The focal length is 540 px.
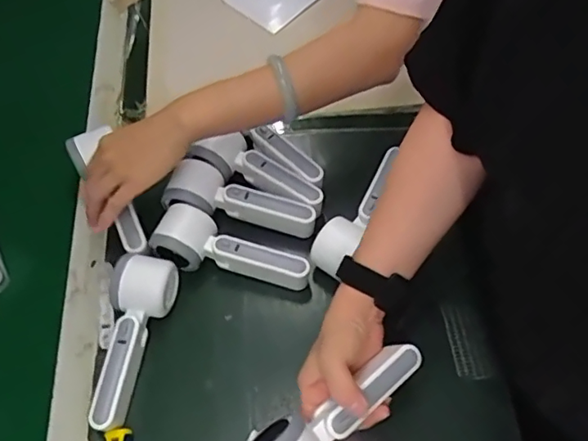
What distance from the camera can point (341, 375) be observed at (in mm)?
432

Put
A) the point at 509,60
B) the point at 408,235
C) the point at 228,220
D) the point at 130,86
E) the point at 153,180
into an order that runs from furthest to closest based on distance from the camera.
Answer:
the point at 130,86 > the point at 228,220 > the point at 153,180 > the point at 408,235 > the point at 509,60

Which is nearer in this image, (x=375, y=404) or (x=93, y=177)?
(x=375, y=404)

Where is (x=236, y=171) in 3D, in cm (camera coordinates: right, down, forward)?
(-6.5, -5.6, 62.1)

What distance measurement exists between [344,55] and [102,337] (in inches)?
14.59

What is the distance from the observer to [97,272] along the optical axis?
0.596 meters

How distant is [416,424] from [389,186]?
23.2 centimetres

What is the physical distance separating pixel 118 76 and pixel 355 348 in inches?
19.23

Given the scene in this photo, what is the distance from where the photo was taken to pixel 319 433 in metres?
0.432

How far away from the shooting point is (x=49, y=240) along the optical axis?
1344 mm

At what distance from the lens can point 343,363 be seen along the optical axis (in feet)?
1.439

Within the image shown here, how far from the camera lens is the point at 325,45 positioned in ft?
1.712

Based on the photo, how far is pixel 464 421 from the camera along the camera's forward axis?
51.3 cm

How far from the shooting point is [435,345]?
1.788 ft

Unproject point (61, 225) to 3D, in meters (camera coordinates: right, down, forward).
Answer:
(-0.572, 0.012, 1.346)

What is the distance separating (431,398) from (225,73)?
1.794 feet

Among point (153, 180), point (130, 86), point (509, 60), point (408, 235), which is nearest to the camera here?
point (509, 60)

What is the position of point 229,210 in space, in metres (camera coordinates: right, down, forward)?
(-0.072, -0.011, 0.607)

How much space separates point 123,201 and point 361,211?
24.3 centimetres

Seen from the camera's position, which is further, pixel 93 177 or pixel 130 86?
pixel 130 86

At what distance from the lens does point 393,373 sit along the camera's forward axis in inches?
17.82

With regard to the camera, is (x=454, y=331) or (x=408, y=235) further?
(x=454, y=331)

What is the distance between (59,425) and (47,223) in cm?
89.8
